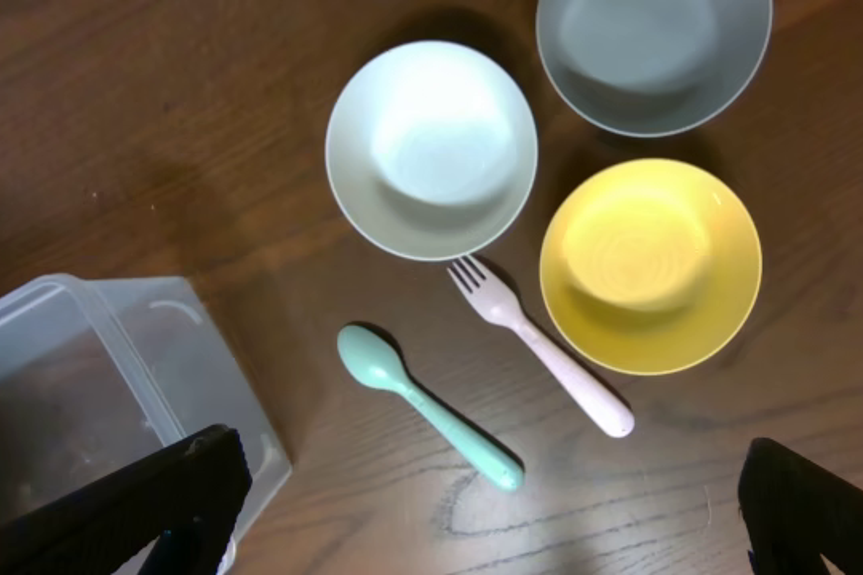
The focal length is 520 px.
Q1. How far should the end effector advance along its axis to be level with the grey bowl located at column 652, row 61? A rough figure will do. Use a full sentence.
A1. The fingertips would come level with the grey bowl located at column 652, row 61 after a forward move of 0.27 m.

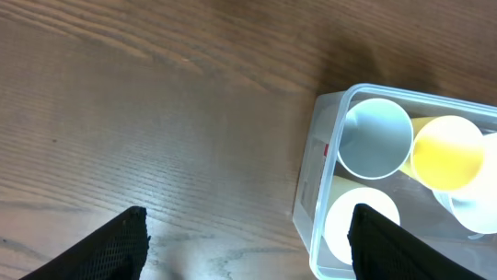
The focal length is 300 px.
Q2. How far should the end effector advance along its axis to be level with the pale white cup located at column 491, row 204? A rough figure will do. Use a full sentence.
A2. The fingertips would come level with the pale white cup located at column 491, row 204 after a forward move of 0.21 m.

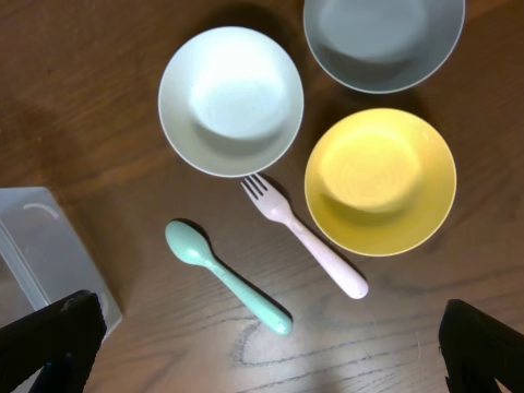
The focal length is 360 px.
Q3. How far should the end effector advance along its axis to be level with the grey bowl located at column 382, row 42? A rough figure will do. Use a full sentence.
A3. The fingertips would come level with the grey bowl located at column 382, row 42 after a forward move of 0.27 m.

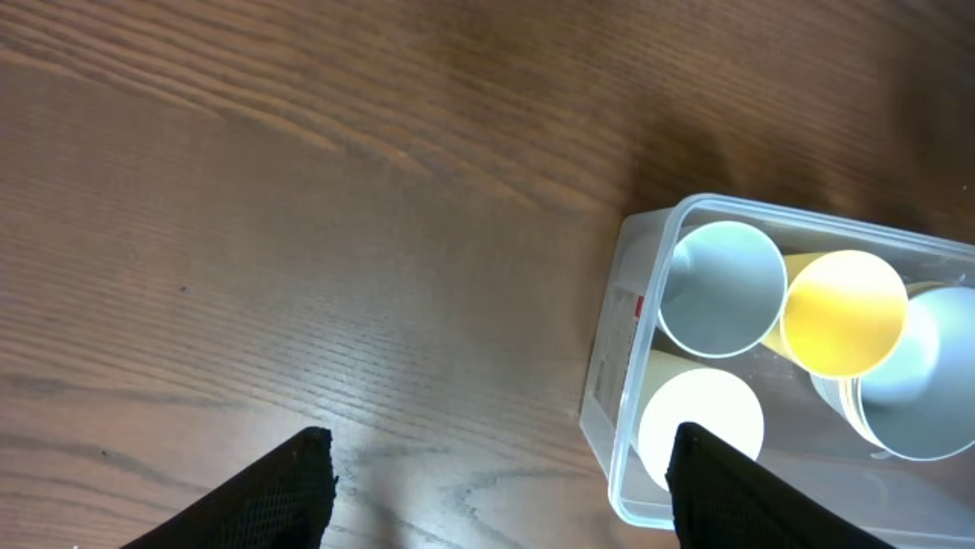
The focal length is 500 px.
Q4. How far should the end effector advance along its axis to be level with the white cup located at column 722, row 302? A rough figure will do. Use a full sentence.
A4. The fingertips would come level with the white cup located at column 722, row 302 after a forward move of 0.20 m.

